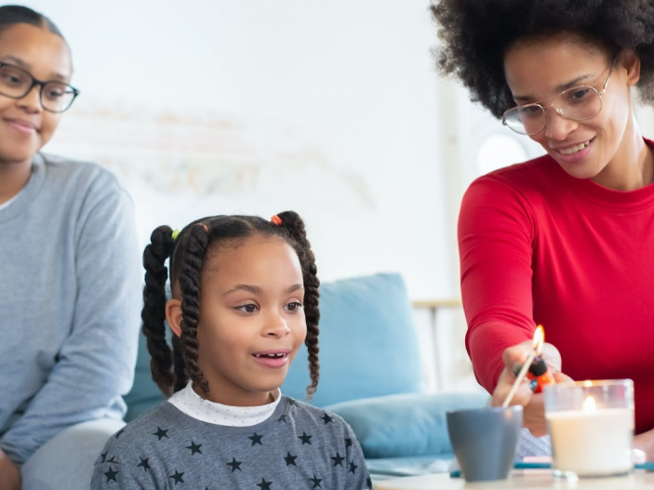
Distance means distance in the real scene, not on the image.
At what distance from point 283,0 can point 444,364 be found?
5.21 feet

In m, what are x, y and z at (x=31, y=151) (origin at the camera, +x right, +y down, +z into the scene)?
(-0.60, -0.19, 2.08)

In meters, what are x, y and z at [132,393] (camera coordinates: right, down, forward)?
(-0.47, 0.36, 2.48)

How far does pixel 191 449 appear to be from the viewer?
141cm

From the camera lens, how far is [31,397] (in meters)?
2.01

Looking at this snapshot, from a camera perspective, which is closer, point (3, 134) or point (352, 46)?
point (3, 134)

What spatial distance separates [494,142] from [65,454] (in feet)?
9.83

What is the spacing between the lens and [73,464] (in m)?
1.77

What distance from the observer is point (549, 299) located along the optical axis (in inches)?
65.0

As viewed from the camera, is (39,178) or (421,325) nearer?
(39,178)

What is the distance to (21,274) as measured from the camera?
6.65 ft

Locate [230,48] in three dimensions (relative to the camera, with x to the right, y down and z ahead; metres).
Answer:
(-0.36, -0.72, 3.77)

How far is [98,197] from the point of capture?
6.92 ft

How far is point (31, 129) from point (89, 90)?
138 centimetres

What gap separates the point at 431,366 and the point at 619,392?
127 inches

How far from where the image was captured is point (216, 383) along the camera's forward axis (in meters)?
1.47

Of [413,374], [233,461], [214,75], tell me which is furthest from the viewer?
[214,75]

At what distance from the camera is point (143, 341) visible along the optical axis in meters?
2.51

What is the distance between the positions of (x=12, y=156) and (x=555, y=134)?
1.10 metres

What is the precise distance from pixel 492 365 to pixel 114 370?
913 millimetres

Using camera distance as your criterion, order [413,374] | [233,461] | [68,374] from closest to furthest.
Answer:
[233,461] → [68,374] → [413,374]

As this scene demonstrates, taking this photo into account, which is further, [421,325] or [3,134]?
[421,325]

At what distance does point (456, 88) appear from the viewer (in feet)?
14.1
